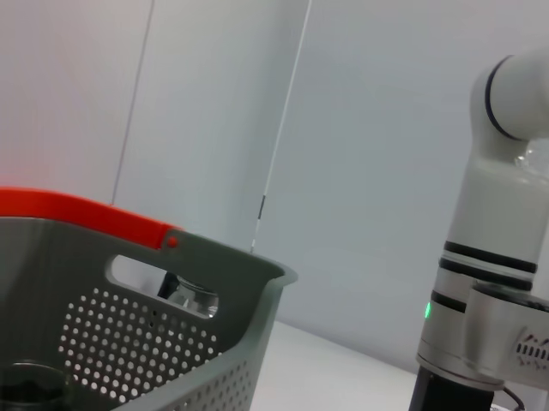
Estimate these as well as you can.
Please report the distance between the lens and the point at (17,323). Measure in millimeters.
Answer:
Approximately 456 mm
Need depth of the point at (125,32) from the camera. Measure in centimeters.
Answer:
Approximately 52.3 cm
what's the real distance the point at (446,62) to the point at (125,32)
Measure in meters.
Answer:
Approximately 0.532 m
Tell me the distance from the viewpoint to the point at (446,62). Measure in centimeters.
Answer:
Approximately 83.8 cm
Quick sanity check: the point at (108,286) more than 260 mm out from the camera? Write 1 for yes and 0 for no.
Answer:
1
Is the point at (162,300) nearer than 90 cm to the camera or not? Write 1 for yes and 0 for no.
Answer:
1
